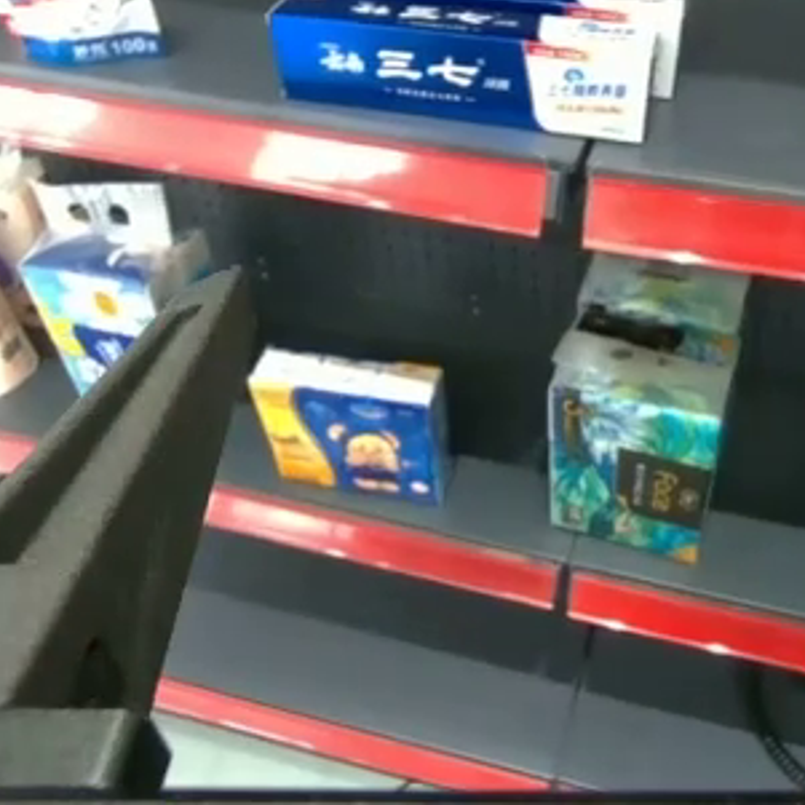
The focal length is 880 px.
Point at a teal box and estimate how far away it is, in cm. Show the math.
Location: (632, 399)
Endpoints: (549, 427), (714, 464)
Size in the image = √((714 − 549)² + (464 − 427)²) = 169 px
Physical size ≈ 12.9 cm
Depth = focal length × physical size ÷ size in the image = 880 × 12.9 ÷ 169 = 67.2 cm
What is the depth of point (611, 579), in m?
0.752
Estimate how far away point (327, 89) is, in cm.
53.3
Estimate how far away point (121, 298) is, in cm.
74.8
